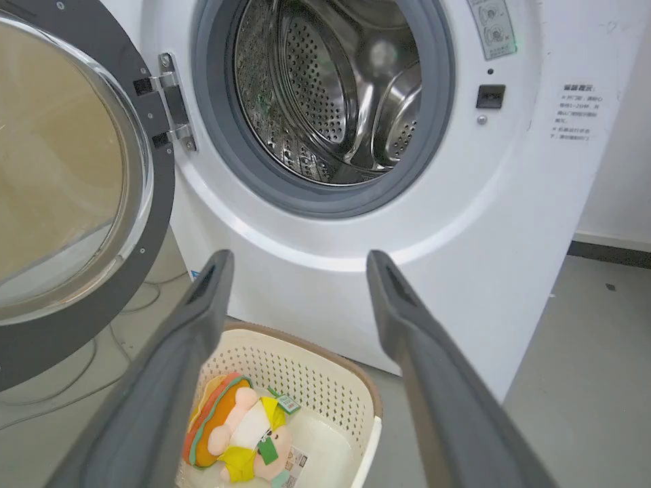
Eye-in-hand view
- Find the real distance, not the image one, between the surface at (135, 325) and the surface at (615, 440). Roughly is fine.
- Roughly 92 centimeters
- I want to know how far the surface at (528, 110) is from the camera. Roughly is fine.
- Roughly 31 centimeters
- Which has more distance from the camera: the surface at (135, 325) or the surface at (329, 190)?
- The surface at (135, 325)
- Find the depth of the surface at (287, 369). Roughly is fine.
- Roughly 54 centimeters
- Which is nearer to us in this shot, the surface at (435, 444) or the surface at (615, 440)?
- The surface at (435, 444)
